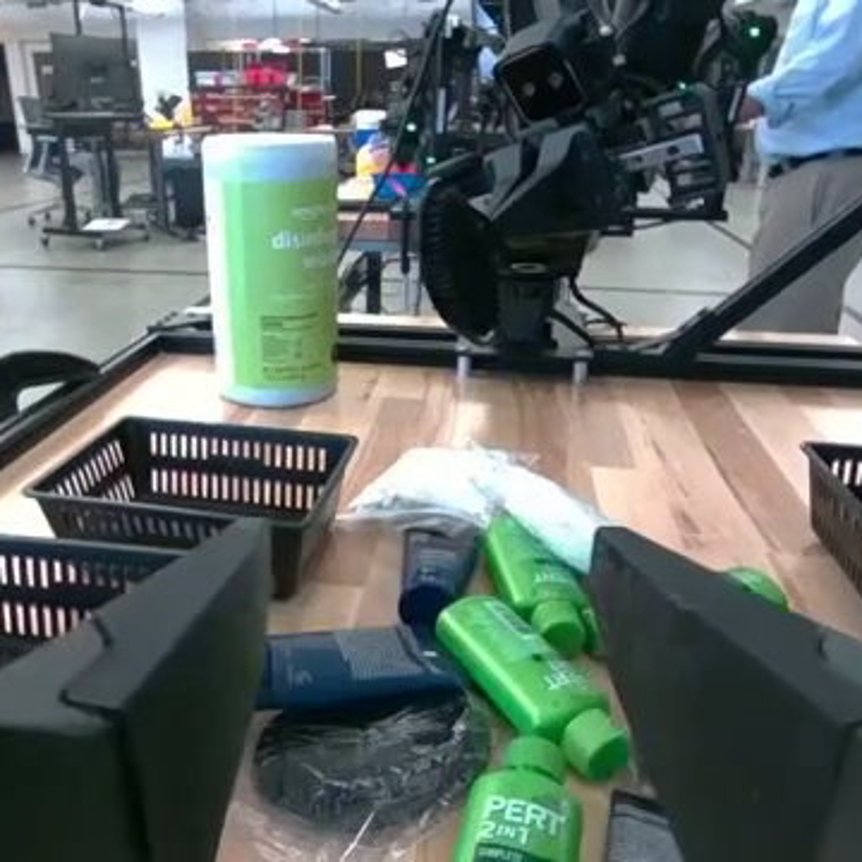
**Which object, the tall pale-green cylinder or the green tube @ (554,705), has the smaller real-world dimensions?**
the green tube

**Assuming the green tube stays put, should the tall pale-green cylinder be carried down or up in the picture to reach it?**
down

**Where the tall pale-green cylinder is the reference, is the green tube right or left of it in the photo?**
right

**to bring the green tube to the tall pale-green cylinder, closer to camera or farther from camera?**
farther

